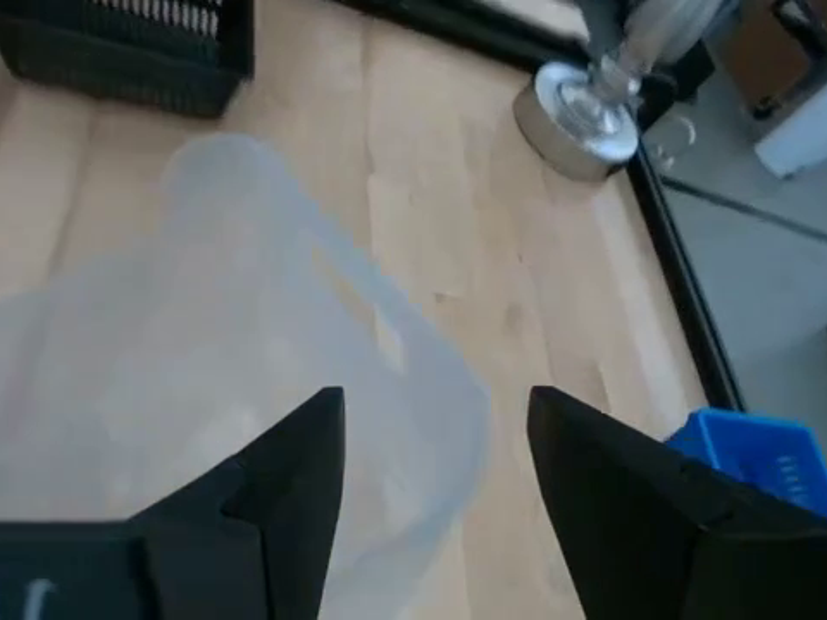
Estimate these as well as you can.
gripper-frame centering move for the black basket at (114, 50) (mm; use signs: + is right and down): (-169, -86)
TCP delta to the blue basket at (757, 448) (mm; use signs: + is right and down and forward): (261, 178, 247)
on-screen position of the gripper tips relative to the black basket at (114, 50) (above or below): below
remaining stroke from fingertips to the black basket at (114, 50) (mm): 264
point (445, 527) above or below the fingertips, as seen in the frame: below
